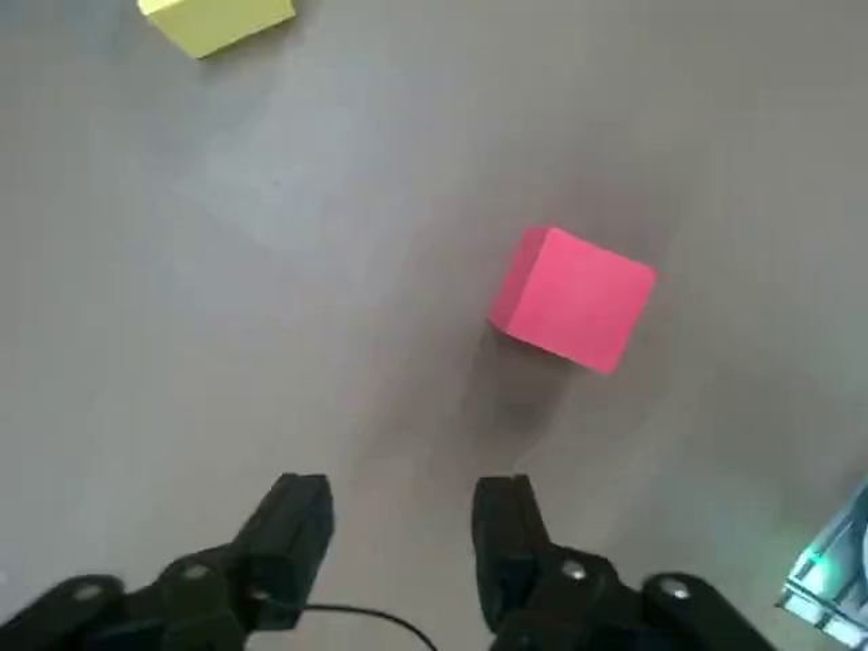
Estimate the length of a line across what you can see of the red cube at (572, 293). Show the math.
Physical size ≈ 5.8 cm
Endpoints: (548, 352), (593, 244)
Apparent size = √((593 - 548)² + (352 - 244)²) = 117 px
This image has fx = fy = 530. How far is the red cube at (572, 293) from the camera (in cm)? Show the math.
Depth = focal length × physical size / apparent size = 530 × 5.8 / 117 = 26.3 cm
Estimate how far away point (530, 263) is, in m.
0.269
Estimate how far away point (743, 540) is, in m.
0.366
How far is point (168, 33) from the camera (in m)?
0.246
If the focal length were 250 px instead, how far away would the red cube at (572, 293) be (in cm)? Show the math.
Depth = focal length × physical size / apparent size = 250 × 5.8 / 117 = 12.4 cm
